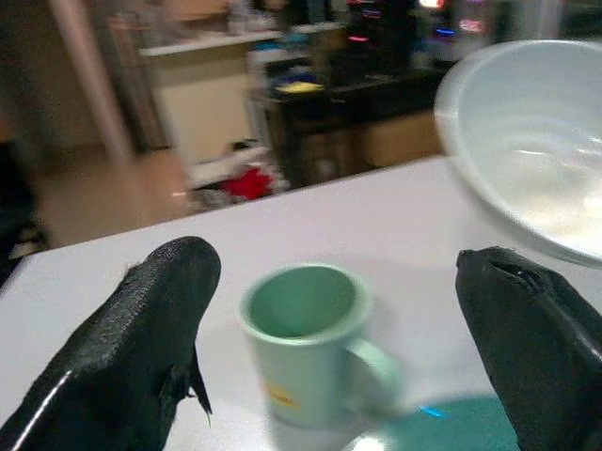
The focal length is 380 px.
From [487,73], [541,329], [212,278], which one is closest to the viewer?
[541,329]

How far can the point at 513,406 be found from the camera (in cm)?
7.6

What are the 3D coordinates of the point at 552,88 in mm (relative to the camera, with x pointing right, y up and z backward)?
(150, 83, -228)

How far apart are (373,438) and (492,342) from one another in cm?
16.8

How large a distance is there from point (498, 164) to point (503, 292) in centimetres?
16.9

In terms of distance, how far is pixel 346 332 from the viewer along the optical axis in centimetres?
22.9

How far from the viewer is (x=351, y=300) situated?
27.4 cm

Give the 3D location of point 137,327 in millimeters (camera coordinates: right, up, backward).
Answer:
(-28, -17, -63)

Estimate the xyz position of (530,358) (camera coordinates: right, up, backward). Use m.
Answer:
(0.042, -0.025, -0.070)

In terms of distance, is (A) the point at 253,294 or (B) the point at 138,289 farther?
(A) the point at 253,294

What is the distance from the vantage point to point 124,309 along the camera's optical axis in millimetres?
64

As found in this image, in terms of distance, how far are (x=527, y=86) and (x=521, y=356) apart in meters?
0.212

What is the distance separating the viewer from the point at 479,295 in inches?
3.50

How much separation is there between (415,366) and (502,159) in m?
0.166

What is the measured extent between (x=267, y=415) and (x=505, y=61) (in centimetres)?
28.3

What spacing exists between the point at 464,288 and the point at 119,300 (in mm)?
79

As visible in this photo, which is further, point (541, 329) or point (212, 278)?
point (212, 278)

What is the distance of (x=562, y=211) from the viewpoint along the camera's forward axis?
0.213m

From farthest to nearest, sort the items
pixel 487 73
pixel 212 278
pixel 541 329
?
pixel 487 73, pixel 212 278, pixel 541 329

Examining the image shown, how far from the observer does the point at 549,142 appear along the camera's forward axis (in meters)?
0.233

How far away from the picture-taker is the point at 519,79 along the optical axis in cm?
22.7

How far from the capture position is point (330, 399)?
25.3 centimetres
